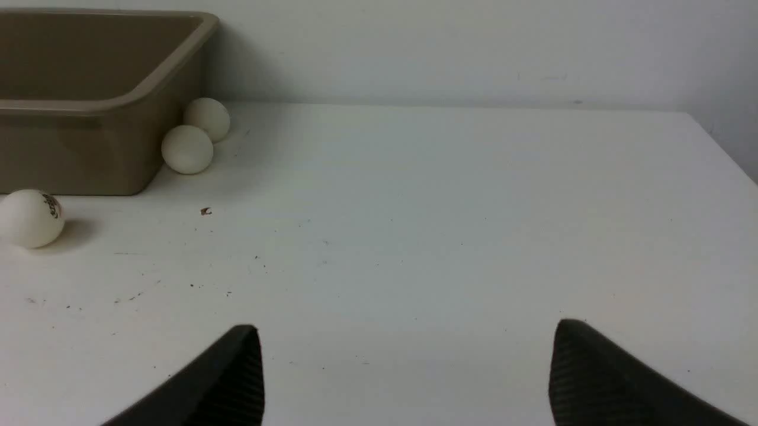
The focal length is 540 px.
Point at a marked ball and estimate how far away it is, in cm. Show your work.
Location: (29, 218)
Opposite edges: (32, 189), (32, 249)
Size in the image = 249 - 189 = 60 px
Physical size ≈ 4.2 cm
Depth = focal length * physical size / size in the image = 540 * 4.2 / 60 = 37.8 cm
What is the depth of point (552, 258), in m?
0.385
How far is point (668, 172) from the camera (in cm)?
49.0
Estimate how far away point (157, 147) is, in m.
0.450
